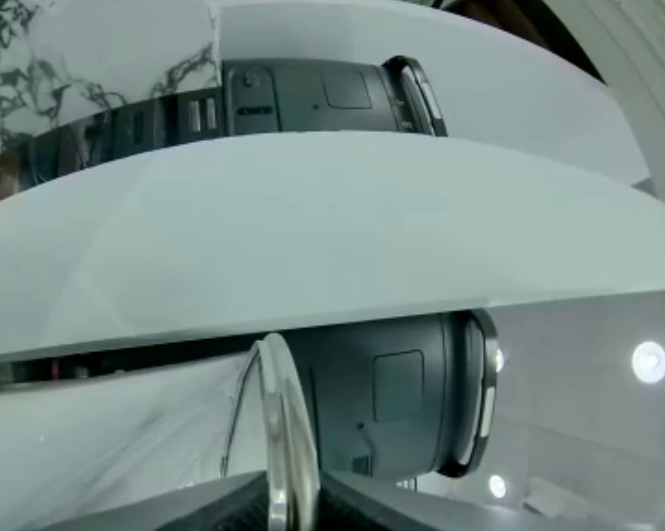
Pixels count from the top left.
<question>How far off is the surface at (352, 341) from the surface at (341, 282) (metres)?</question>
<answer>Approximately 0.322 m</answer>
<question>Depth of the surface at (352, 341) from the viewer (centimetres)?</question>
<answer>Approximately 56.9 cm</answer>
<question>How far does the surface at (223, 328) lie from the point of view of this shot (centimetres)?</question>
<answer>Approximately 24.9 cm</answer>
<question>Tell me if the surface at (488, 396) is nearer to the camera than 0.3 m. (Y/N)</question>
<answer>N</answer>
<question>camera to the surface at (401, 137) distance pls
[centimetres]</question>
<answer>Approximately 34.9 cm</answer>
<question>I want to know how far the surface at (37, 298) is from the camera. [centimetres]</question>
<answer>Approximately 21.1 cm</answer>
